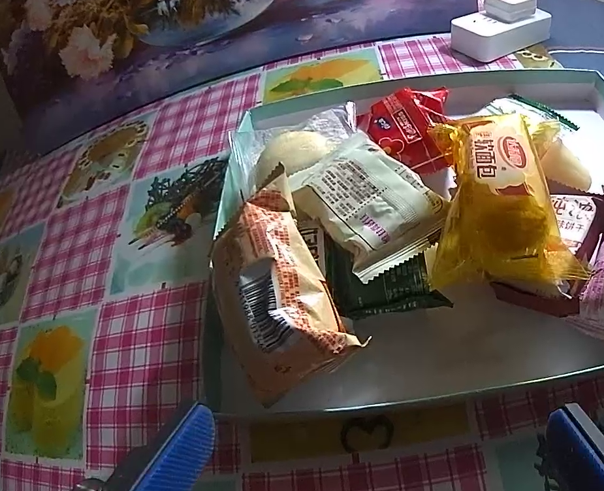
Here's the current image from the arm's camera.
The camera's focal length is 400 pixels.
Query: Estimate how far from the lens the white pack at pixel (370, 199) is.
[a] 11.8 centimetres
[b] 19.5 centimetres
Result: [b] 19.5 centimetres
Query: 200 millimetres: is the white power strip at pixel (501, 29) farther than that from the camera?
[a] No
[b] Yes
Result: [b] Yes
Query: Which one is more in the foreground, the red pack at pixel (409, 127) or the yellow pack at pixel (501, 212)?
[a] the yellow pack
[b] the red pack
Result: [a] the yellow pack
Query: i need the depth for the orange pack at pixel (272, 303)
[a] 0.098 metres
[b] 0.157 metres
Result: [b] 0.157 metres
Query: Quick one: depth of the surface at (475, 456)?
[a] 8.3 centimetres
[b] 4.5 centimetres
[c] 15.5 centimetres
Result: [c] 15.5 centimetres
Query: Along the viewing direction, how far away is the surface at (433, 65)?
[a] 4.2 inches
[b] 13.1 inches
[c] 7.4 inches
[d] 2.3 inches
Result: [b] 13.1 inches
